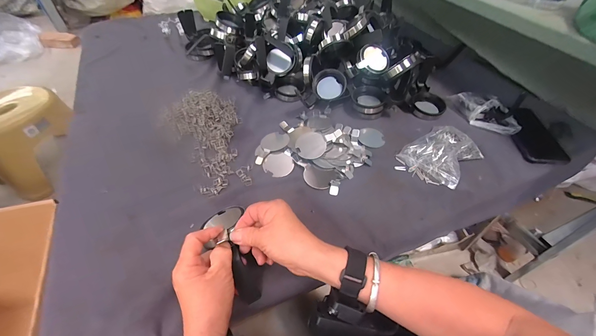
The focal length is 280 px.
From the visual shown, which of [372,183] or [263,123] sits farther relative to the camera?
[263,123]

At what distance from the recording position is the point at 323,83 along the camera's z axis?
0.63 m

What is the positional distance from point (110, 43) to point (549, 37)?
39.72 inches

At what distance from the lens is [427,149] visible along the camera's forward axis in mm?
504

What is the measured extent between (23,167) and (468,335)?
51.80 inches

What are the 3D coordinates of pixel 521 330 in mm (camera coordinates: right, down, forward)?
(210, 153, 261)

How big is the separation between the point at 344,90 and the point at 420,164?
22.5 centimetres

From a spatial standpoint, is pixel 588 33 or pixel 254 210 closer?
pixel 254 210

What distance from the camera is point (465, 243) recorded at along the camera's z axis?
0.88 m

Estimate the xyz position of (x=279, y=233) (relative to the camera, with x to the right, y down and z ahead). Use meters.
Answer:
(-0.021, 0.074, 0.314)

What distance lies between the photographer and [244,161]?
19.53 inches

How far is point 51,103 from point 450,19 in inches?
51.09

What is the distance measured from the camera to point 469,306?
0.894 ft

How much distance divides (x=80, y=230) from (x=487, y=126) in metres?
0.73

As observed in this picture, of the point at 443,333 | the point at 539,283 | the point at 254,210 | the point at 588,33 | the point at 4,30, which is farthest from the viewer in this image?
the point at 4,30

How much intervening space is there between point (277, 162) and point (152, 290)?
26.6 cm

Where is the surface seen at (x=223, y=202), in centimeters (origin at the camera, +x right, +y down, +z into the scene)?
(-11.8, 5.6, 44.1)

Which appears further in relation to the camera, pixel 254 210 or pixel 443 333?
pixel 254 210

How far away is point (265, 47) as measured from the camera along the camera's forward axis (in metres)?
0.58

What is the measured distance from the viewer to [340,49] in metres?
0.60

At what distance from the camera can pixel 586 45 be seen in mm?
427

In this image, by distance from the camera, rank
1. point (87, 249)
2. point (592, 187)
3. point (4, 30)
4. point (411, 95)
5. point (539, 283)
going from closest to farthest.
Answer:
point (87, 249)
point (411, 95)
point (539, 283)
point (592, 187)
point (4, 30)

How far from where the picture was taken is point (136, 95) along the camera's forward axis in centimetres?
60.3
